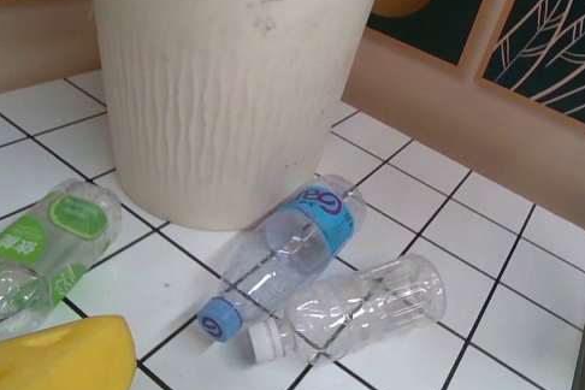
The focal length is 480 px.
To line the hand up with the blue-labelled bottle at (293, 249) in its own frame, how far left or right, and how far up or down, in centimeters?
left by 6.0 cm / down by 17.3 cm

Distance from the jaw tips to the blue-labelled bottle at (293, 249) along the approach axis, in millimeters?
approximately 266 mm

